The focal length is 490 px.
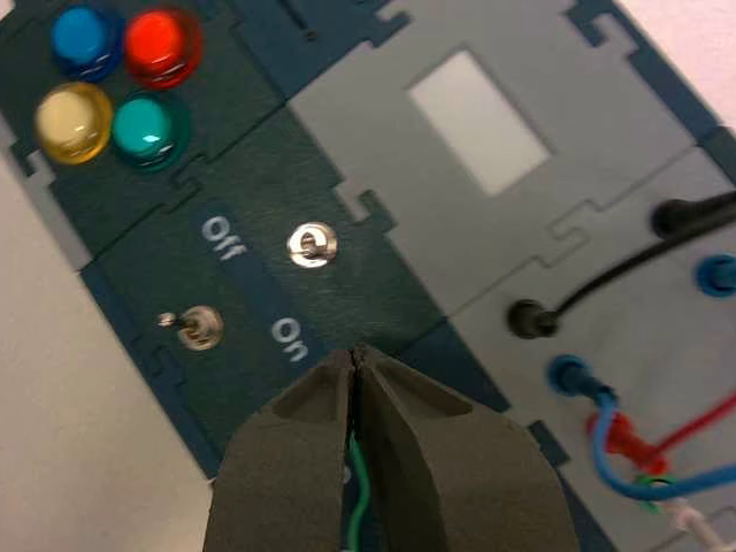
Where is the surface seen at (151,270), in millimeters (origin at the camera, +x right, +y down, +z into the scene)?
(-85, -2, 184)

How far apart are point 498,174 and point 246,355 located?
0.112 meters

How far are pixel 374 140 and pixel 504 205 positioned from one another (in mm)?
51

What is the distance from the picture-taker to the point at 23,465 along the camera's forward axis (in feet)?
0.916

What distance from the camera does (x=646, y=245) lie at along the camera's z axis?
169 mm

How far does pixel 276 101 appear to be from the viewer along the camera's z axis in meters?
0.181

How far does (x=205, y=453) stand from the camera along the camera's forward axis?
181 millimetres

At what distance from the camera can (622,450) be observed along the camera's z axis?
15.9 centimetres

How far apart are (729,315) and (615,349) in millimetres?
36

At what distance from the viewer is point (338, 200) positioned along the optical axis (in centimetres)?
17.8

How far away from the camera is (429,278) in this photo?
17.5 cm

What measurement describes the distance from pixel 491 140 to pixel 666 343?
0.088 metres

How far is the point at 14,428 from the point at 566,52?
1.145ft

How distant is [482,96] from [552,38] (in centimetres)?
3.0

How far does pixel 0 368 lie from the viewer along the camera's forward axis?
282 millimetres

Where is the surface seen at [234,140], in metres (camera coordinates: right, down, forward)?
(-0.051, -0.051, 0.182)

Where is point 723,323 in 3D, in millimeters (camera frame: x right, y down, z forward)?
(113, 15, 167)

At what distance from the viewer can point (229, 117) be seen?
7.17 inches
